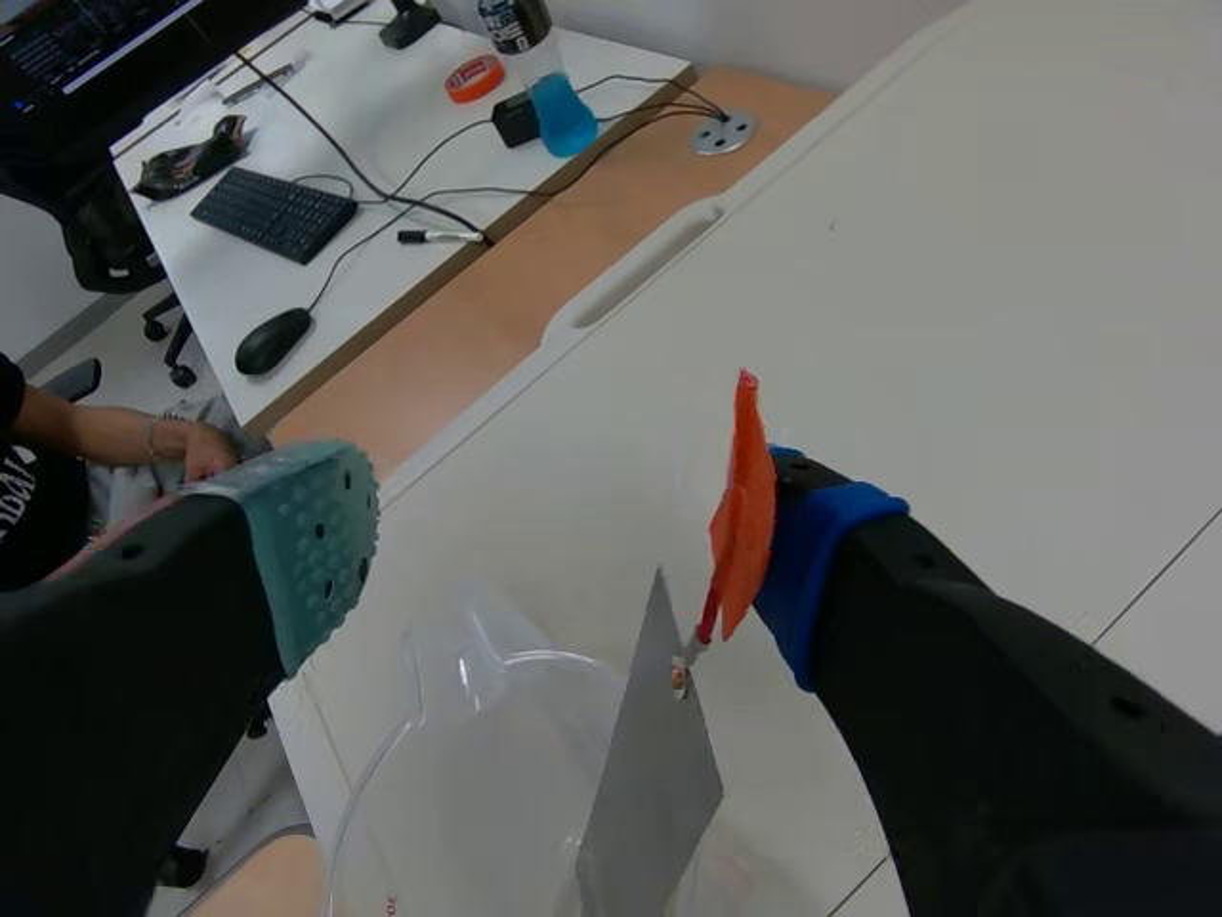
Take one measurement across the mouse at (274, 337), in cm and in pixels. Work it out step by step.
Physical size ≈ 10.0 cm
Endpoints: (241, 371), (302, 310)
Size in the image = sqrt((302 - 241)^2 + (371 - 310)^2) = 86 px
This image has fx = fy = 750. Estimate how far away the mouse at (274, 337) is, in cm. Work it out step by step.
Depth = focal length * physical size / size in the image = 750 * 10.0 / 86 = 87.2 cm
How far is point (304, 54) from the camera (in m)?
1.478
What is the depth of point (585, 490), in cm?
33.1
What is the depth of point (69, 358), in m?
2.758
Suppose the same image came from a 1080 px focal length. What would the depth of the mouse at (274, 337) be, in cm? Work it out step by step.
Depth = focal length * physical size / size in the image = 1080 * 10.0 / 86 = 125.6 cm
